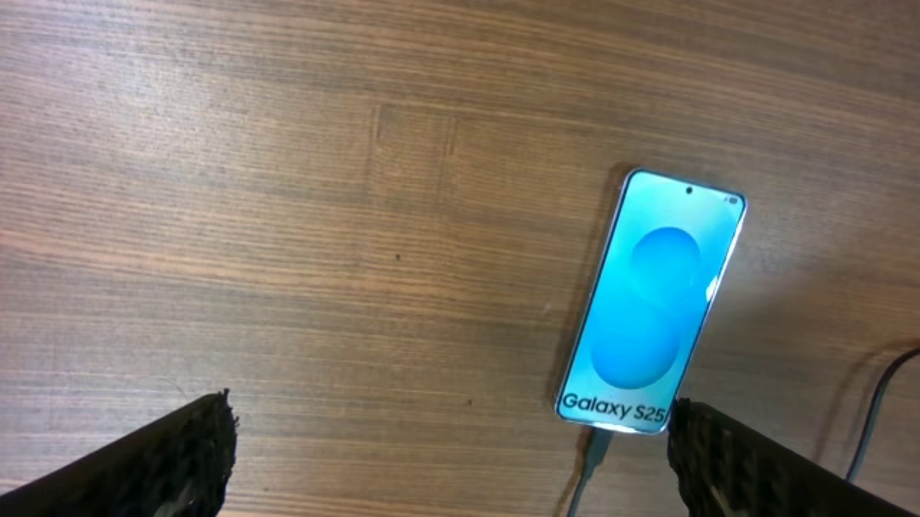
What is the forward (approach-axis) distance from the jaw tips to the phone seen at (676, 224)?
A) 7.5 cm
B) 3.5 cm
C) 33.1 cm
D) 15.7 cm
D)
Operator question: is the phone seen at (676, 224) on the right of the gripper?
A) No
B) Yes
B)
